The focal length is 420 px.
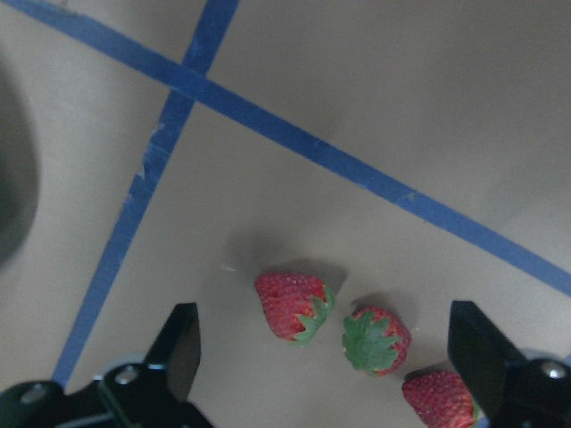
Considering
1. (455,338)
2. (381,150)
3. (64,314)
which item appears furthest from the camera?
(64,314)

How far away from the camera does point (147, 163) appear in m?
0.170

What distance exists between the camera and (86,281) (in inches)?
8.01

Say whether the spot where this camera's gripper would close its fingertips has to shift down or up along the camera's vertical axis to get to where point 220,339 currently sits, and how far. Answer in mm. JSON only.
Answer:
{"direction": "down", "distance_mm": 29}

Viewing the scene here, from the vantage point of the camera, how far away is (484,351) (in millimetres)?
117

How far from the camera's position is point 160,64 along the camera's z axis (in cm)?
15.1

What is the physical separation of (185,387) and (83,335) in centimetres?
12.6

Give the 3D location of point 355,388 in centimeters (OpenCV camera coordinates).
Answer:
(3.6, 10.1, 24.0)

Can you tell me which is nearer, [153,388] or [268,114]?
[153,388]

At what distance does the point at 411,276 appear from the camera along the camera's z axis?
0.197 metres

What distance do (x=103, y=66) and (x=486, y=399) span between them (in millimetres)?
165

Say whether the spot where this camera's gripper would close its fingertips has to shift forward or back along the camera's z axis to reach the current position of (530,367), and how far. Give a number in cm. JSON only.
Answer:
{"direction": "back", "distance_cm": 5.6}

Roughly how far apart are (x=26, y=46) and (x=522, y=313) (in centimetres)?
24.4

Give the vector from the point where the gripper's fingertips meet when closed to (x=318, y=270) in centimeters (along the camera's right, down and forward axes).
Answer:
(0.1, -1.1, 3.8)

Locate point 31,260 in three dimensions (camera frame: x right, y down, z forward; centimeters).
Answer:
(-12.4, 2.3, 19.7)

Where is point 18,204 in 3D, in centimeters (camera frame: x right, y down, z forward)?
(-12.0, -0.4, 18.2)

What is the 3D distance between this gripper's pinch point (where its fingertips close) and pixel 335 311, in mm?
54

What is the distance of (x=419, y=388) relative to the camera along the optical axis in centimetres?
22.2

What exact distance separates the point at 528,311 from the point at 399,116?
0.410ft

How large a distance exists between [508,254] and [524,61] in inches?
3.35

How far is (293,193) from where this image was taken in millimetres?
176

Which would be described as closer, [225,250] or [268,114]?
[268,114]

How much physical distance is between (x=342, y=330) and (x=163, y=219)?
10.6cm

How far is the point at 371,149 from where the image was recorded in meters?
0.165

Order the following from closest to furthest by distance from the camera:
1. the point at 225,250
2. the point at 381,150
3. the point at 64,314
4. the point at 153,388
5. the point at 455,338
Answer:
the point at 153,388 < the point at 455,338 < the point at 381,150 < the point at 225,250 < the point at 64,314

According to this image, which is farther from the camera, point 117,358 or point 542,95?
point 117,358

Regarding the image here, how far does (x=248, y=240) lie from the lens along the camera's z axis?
18.9 cm
